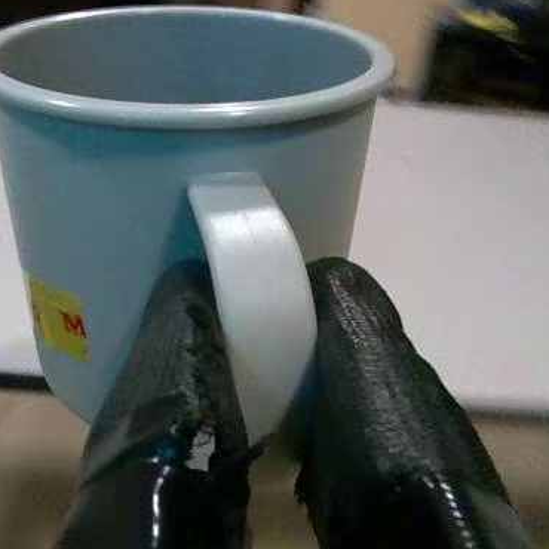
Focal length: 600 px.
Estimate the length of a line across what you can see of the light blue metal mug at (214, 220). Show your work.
True size ~ 6.9 cm
Edge pixels: (7, 194), (349, 237)
Size in pixels = sqrt((349 - 7)**2 + (237 - 194)**2) = 345 px
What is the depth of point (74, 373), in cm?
12.4
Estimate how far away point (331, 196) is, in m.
0.11
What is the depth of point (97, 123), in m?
0.09
